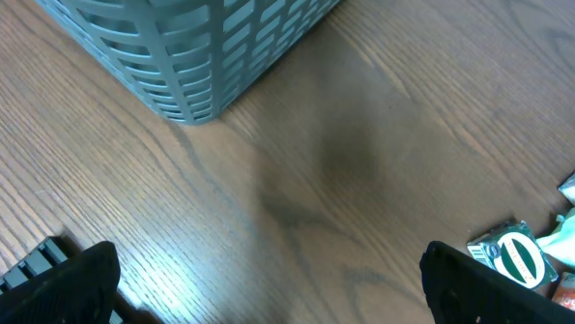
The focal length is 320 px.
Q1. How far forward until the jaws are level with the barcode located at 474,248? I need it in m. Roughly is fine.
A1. 0.19

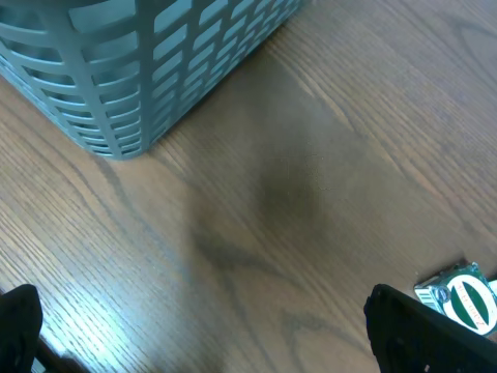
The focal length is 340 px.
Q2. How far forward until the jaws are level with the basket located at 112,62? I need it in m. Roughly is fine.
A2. 0.11

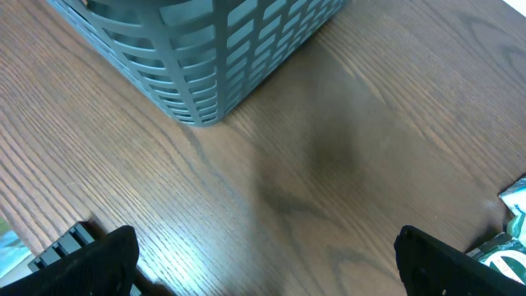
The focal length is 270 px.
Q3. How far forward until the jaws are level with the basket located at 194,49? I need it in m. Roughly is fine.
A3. 0.11

